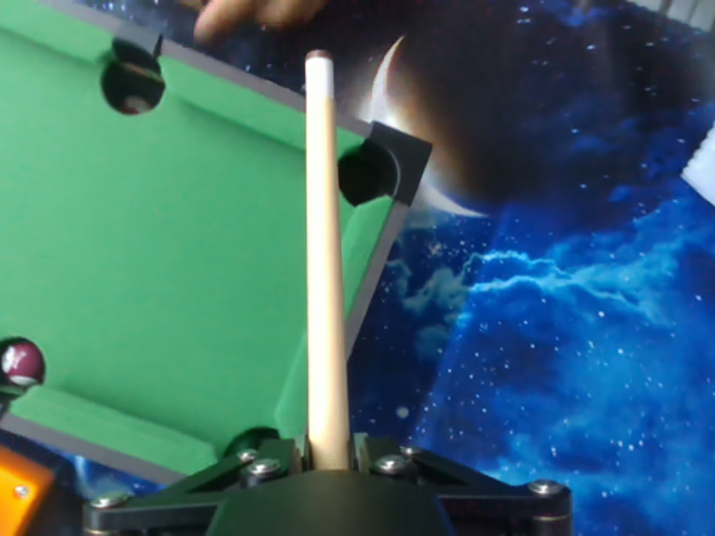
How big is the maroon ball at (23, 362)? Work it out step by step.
True span ~ 2.5 cm
Edge pixels: (23, 341), (23, 386)
Span in pixels = 386 - 341 = 45 px
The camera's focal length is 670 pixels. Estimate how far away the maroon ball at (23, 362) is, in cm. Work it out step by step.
Depth = focal length * true span / span in pixels = 670 * 2.5 / 45 = 37.2 cm
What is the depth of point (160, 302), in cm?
38.0
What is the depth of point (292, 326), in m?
0.39
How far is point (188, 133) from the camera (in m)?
0.38
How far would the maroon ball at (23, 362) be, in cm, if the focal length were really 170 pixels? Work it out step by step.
Depth = focal length * true span / span in pixels = 170 * 2.5 / 45 = 9.4 cm
